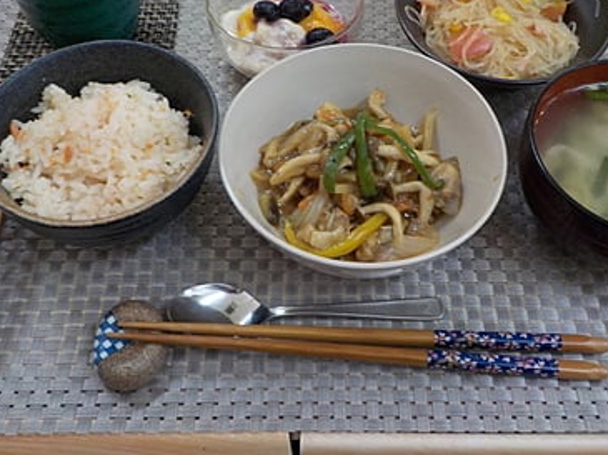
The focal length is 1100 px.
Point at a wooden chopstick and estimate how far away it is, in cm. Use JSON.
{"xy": [383, 355], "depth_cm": 50.2}
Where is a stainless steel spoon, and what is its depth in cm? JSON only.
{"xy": [255, 310], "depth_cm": 51.8}
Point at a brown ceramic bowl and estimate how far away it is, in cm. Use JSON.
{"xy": [72, 80], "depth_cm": 57.1}
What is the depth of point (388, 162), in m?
0.555
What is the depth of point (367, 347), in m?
0.505
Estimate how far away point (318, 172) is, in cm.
54.7
